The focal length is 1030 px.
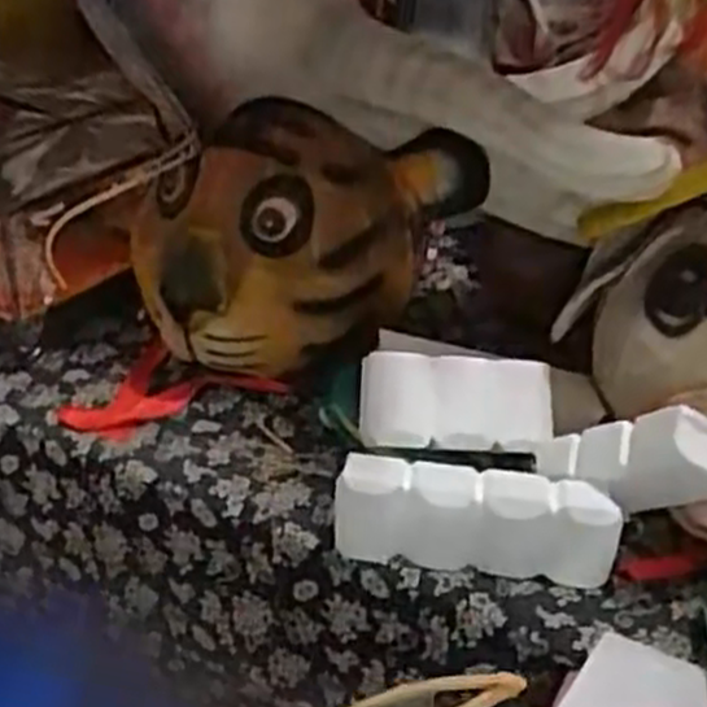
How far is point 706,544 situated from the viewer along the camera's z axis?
1.08 m

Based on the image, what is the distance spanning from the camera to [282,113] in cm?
128.9

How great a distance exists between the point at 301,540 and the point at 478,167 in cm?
48.7

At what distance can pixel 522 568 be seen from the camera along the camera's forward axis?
1.05 metres

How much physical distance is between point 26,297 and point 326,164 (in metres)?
0.43

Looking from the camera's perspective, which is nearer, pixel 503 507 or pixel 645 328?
pixel 503 507

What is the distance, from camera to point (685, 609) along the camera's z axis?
3.372ft

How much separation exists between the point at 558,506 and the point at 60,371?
71.0 centimetres

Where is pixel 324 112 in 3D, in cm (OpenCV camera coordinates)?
(-3.6, -30.3, 129.2)

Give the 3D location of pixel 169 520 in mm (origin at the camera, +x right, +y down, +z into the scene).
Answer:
(-212, 193, 1180)

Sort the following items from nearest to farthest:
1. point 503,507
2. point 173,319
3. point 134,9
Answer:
point 503,507 → point 134,9 → point 173,319

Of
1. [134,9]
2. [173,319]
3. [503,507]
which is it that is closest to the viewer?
[503,507]

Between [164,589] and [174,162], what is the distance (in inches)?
20.60

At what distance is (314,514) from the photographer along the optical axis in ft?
3.70

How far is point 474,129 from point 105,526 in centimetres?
64.9

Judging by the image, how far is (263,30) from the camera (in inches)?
47.96

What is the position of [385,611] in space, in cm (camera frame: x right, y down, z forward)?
(3.4, 27.1, 108.0)

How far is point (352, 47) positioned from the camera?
45.97 inches

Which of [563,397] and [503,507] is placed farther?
[563,397]

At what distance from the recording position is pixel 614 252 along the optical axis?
1.21 m

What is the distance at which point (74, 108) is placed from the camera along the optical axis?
164.2cm

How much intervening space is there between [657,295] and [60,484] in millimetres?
740

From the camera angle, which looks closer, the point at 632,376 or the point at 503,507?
the point at 503,507
